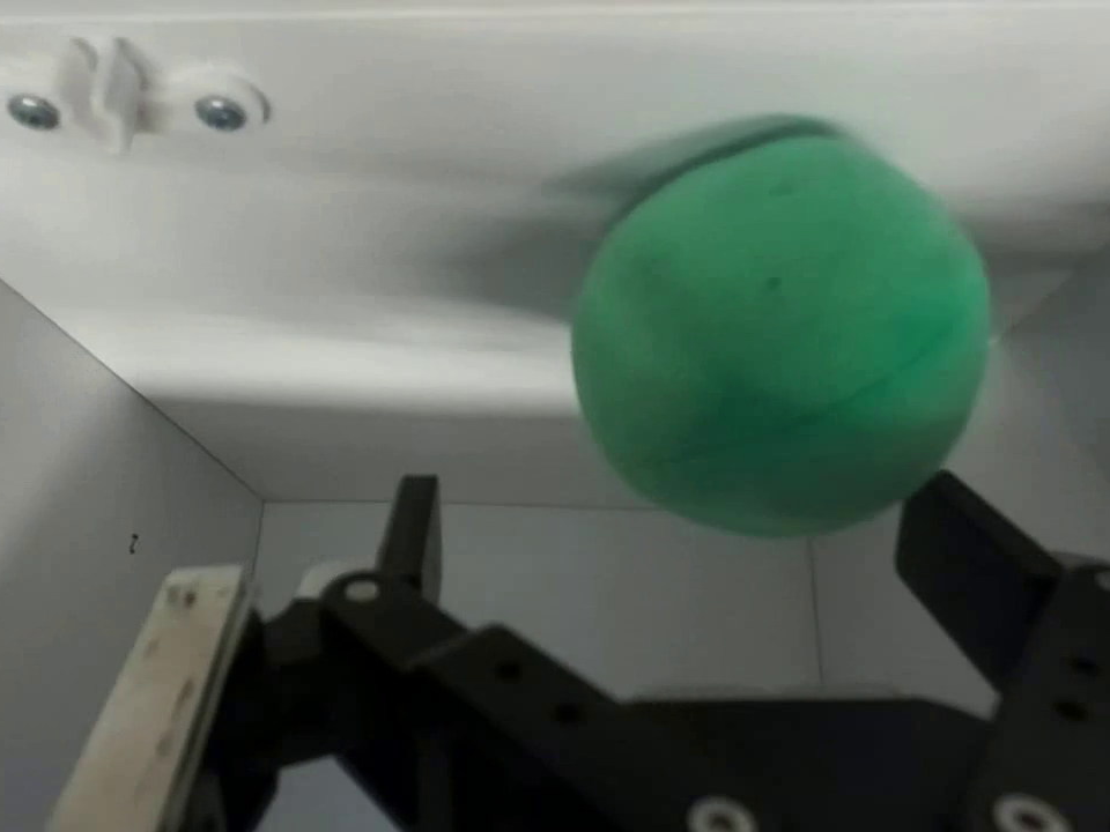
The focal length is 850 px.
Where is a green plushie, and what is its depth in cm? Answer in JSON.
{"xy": [782, 336], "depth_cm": 13.0}
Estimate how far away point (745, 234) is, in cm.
13.3
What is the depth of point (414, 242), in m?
0.175
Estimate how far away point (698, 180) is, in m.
0.141
